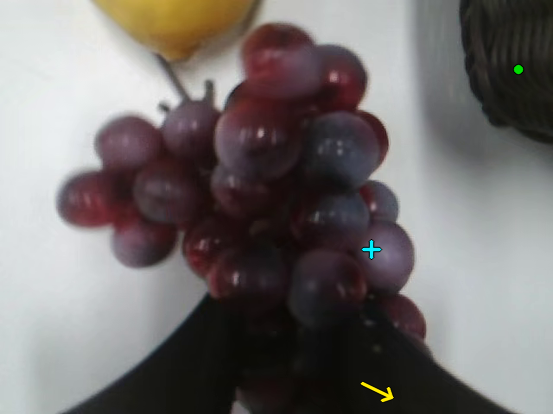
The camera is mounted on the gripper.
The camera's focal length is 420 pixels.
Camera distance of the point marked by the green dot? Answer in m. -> 0.134 m.
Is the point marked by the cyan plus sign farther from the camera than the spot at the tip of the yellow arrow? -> Yes.
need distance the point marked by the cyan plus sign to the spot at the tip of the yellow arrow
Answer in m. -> 0.040 m.
